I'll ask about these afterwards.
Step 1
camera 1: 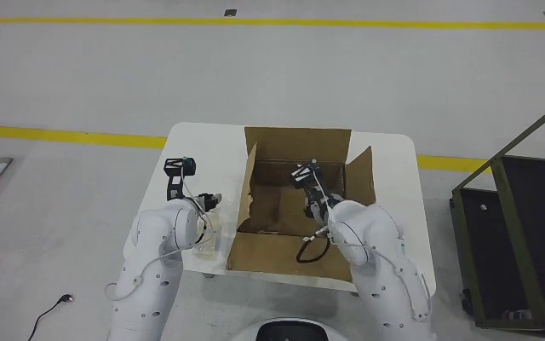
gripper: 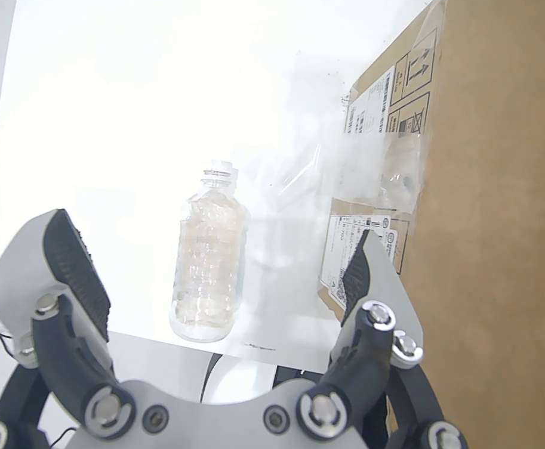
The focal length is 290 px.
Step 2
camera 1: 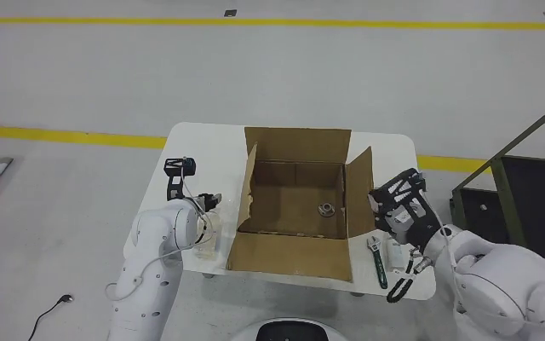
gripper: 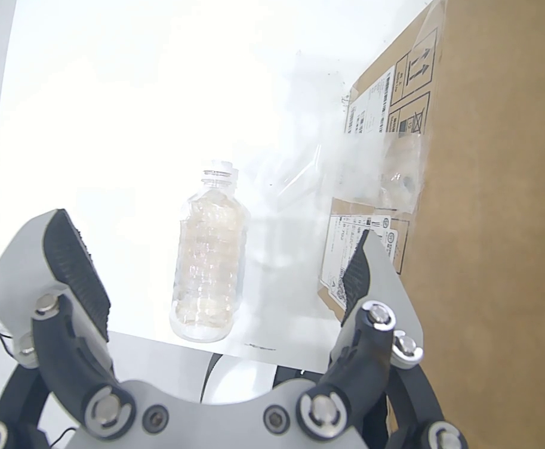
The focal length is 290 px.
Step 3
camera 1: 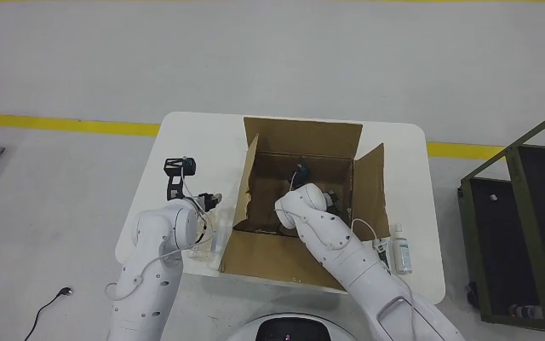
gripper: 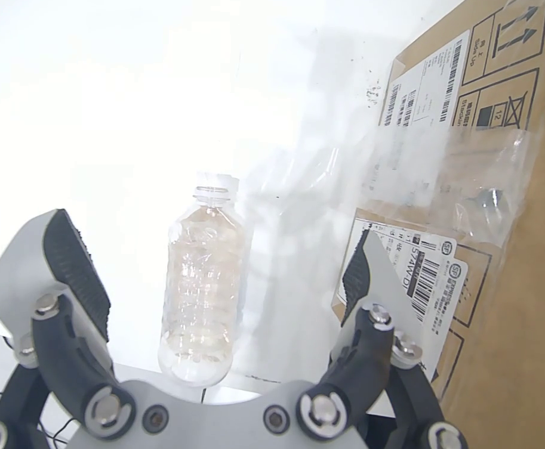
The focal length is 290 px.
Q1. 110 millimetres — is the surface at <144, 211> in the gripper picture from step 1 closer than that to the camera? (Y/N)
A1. N.

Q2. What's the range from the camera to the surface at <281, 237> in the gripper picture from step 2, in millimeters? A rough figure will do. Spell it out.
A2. Two hundred eighty-three millimetres.

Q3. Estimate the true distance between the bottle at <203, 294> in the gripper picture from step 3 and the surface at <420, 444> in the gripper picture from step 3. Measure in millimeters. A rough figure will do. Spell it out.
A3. Two hundred eleven millimetres.

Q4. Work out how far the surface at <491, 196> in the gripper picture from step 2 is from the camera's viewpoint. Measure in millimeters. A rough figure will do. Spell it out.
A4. One hundred thirty-six millimetres.

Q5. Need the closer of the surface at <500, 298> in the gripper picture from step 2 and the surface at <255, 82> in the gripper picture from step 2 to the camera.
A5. The surface at <500, 298> in the gripper picture from step 2.

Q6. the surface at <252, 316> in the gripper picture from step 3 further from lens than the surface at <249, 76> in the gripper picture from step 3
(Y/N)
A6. Y.

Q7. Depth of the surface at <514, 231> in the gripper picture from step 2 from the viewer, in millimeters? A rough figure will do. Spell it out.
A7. One hundred twenty-five millimetres.

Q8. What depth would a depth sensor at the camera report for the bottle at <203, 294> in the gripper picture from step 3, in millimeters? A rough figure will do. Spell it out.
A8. Two hundred fifty-seven millimetres.

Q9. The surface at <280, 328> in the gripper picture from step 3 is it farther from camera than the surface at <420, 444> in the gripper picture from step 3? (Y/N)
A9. Y.

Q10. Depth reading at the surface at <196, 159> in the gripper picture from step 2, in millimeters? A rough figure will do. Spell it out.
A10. Two hundred sixty millimetres.

